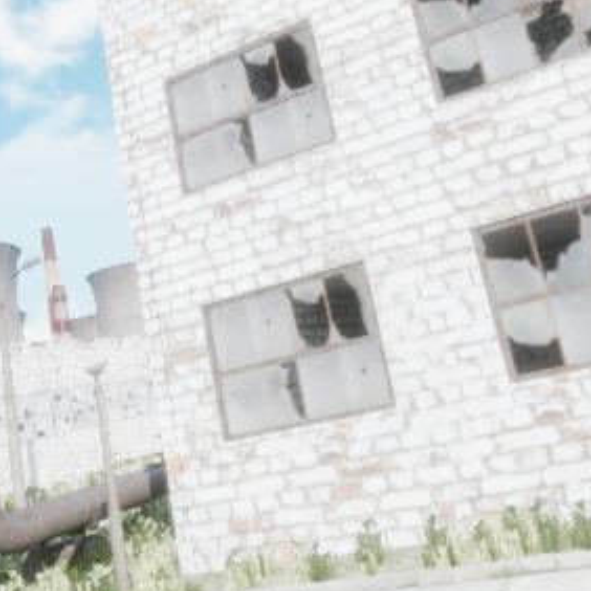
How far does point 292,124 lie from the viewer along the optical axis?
18.1m

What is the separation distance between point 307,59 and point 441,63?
395 cm

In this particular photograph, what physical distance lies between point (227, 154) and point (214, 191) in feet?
12.8

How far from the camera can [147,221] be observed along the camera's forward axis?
1154cm

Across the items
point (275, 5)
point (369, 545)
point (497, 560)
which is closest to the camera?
point (497, 560)

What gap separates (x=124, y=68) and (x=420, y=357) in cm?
731

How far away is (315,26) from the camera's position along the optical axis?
33.3 ft

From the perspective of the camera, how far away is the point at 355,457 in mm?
9724

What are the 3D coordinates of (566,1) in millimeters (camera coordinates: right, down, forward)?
(7480, -8119, 17010)

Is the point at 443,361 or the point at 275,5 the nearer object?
the point at 443,361

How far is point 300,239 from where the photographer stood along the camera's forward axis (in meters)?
10.2

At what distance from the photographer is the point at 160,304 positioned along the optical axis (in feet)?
37.3

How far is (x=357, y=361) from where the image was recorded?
716 inches

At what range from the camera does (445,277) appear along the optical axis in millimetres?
9147

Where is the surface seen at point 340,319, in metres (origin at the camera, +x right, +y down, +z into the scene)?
(1.25, 0.56, 17.86)

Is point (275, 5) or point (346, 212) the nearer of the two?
point (346, 212)

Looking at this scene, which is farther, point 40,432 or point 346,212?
point 40,432

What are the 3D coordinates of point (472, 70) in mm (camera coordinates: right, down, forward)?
(5098, -6490, 18213)

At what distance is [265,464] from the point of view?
10388 mm

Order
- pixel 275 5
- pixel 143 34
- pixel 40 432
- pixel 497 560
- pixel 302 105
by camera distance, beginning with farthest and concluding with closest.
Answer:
pixel 40 432 > pixel 302 105 > pixel 143 34 > pixel 275 5 > pixel 497 560

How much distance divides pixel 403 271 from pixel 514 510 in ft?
11.0

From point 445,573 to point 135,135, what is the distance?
8.41 metres

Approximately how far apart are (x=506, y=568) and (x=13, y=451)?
89.9 ft
